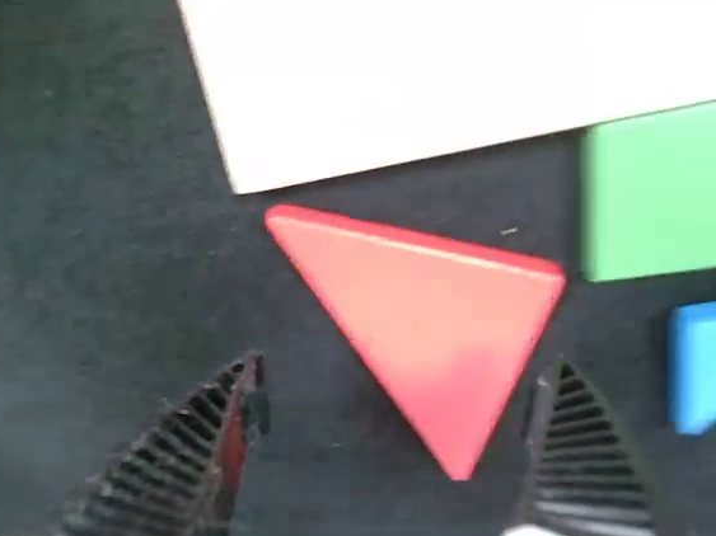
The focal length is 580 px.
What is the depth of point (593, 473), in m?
0.089
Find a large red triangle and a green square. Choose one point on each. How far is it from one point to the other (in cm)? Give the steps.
Large red triangle: pixel (436, 324), depth ≈ 14.8 cm
Green square: pixel (654, 187), depth ≈ 12.4 cm
Offset across the image ≈ 5.1 cm
Depth offset = 14.8 - 12.4 = 2.4 cm
Distance = sqrt(offset across the image^2 + depth offset^2) = sqrt(5.1^2 + 2.4^2) = 5.6 cm
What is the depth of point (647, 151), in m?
0.121
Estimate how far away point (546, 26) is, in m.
0.116
